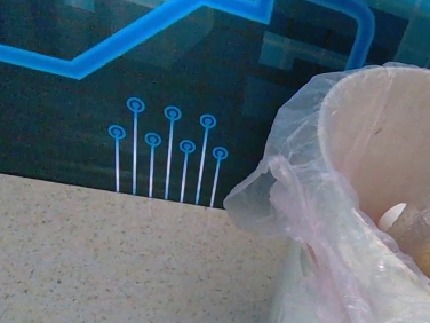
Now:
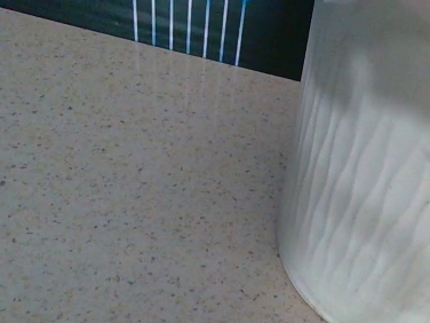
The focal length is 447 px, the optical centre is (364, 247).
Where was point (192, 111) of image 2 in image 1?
[172, 268]
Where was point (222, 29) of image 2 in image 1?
[198, 181]
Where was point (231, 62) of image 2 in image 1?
[206, 204]
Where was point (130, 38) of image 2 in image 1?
[113, 190]
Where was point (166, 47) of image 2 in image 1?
[145, 195]
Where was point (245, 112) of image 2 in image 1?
[220, 262]
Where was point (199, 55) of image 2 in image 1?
[176, 200]
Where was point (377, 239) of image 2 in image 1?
out of view
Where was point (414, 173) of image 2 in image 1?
out of view
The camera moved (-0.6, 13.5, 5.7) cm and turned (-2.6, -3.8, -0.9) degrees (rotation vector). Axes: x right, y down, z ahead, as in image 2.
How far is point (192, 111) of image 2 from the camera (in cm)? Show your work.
Match in image 1: (172, 268)
Lens distortion: small
With the camera's turn undone = (172, 268) rotated by (2.6, 3.8, 0.9) degrees = (206, 245)
Shift in y = 245 - 111 = 134 px
Pixels from centre = 245 - 247 = -2 px
Depth = (focal length * move down - pixels from centre * move ahead) / shift = (447 * 13.5 - (-2) * 5.7) / 134 = (6034.5 - (-11.4)) / 134 = 6045.9 / 134 = 45.1 cm
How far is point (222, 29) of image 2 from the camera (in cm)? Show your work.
Match in image 1: (198, 181)
Lens distortion: small
With the camera's turn undone = (198, 181) rotated by (2.6, 3.8, 0.9) degrees = (231, 159)
Shift in y = 159 - 29 = 130 px
Pixels from centre = 159 - 247 = -88 px
Depth = (focal length * move down - pixels from centre * move ahead) / shift = (447 * 13.5 - (-88) * 5.7) / 130 = (6034.5 - (-501.6)) / 130 = 6536.1 / 130 = 50.3 cm
